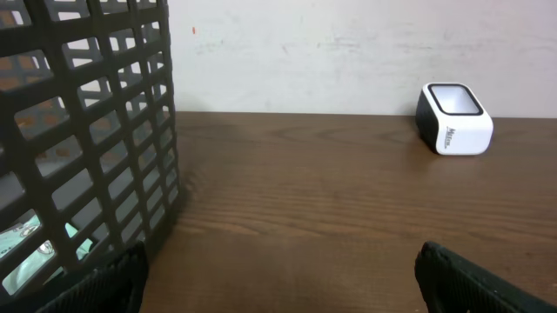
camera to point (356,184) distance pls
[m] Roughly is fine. The depth is 0.41 m.
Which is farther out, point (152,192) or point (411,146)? Point (411,146) is deeper.
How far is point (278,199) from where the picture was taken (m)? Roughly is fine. It's about 0.38 m away.
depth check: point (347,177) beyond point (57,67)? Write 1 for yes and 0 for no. 1
